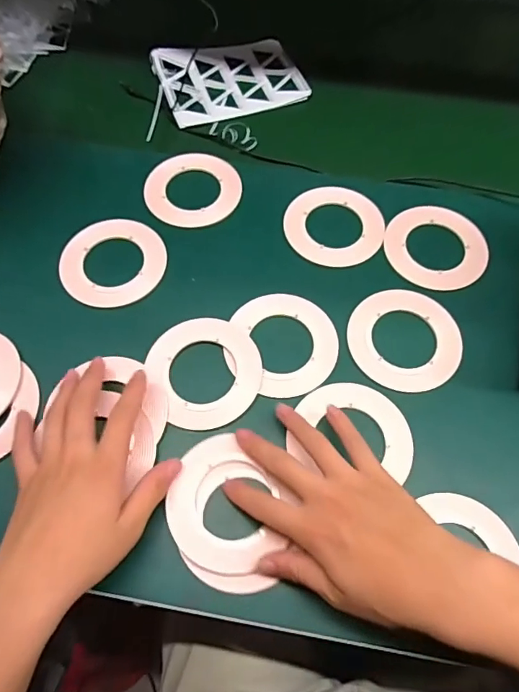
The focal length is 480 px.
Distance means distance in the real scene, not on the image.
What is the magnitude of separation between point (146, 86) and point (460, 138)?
1.303ft

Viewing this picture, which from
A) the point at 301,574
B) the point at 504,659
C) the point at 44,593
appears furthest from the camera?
the point at 301,574

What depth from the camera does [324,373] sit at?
1.379 ft

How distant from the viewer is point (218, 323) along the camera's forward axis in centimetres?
43.8

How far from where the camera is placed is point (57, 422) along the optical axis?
35.4 centimetres

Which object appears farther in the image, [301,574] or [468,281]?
[468,281]

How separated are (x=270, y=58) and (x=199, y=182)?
0.246 meters

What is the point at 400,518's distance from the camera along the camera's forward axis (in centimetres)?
30.0

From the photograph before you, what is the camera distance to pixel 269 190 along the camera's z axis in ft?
1.670

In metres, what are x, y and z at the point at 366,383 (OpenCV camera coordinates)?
(0.094, 0.033, 0.417)

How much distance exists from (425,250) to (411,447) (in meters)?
0.203

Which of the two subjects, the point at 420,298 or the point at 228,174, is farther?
the point at 228,174

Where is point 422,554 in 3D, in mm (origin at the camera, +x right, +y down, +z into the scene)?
(96, 124, 282)

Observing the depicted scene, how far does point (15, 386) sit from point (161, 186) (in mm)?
251

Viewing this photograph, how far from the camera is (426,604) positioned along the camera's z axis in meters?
0.273

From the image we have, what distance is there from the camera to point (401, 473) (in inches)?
15.12

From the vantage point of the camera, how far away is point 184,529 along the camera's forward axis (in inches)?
14.17

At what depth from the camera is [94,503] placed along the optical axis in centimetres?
32.3

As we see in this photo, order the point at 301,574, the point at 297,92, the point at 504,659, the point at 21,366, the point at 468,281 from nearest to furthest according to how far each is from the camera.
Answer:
1. the point at 504,659
2. the point at 301,574
3. the point at 21,366
4. the point at 468,281
5. the point at 297,92

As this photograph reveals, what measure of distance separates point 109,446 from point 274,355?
0.524ft

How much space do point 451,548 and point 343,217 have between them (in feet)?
1.094

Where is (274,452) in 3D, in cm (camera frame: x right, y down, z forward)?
(1.1, 8.0, 35.9)
